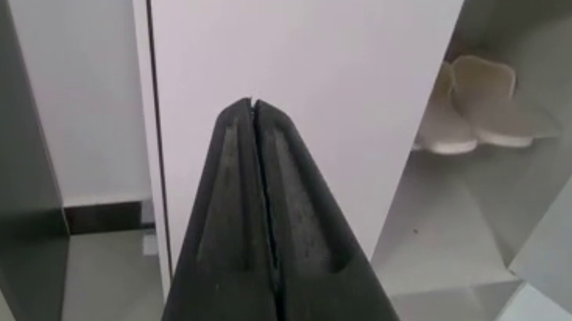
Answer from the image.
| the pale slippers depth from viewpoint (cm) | 66.5 |
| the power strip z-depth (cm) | Not in view. |
